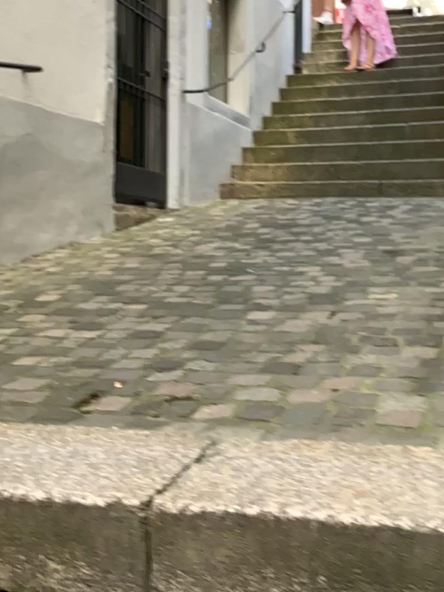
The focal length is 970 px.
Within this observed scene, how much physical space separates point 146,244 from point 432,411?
113 inches

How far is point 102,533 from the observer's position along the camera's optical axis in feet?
5.05

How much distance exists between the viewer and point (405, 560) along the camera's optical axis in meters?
1.39

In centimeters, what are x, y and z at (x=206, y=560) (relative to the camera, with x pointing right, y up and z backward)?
(-2, -39, -148)

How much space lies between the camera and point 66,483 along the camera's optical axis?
162 centimetres

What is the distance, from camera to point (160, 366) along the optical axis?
2.41 metres

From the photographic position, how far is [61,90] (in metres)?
4.67

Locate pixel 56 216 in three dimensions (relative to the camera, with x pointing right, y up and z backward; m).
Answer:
(-0.80, 0.38, -4.71)

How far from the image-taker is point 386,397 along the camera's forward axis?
203 cm

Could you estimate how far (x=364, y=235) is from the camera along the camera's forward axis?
4.60 meters

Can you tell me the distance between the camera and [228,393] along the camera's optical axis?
7.02ft

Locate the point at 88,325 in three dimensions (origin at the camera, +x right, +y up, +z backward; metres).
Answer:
(-0.40, -0.09, -2.93)

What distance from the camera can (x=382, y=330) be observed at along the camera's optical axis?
2.67m
